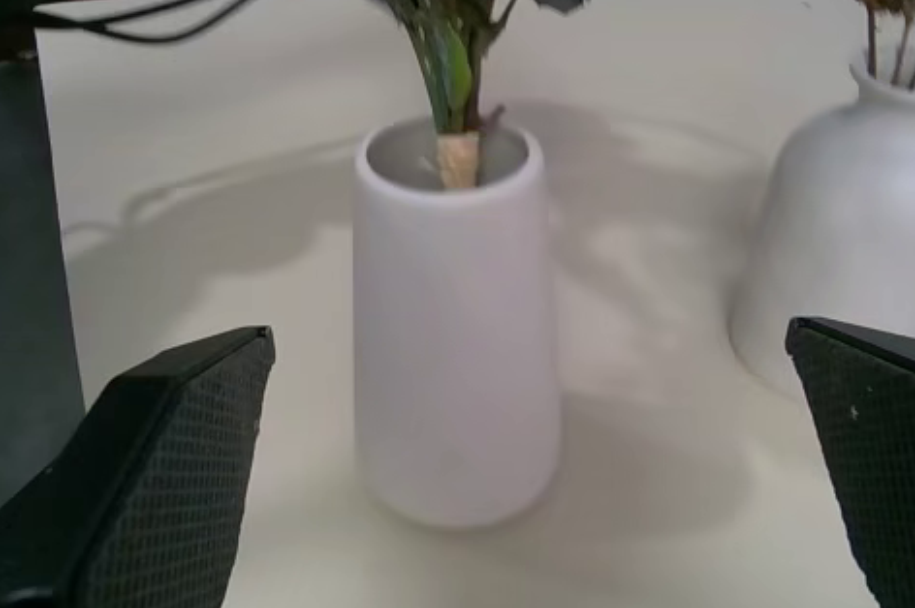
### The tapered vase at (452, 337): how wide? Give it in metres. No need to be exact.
~0.07 metres

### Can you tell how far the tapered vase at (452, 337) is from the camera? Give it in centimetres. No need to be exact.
~23 centimetres

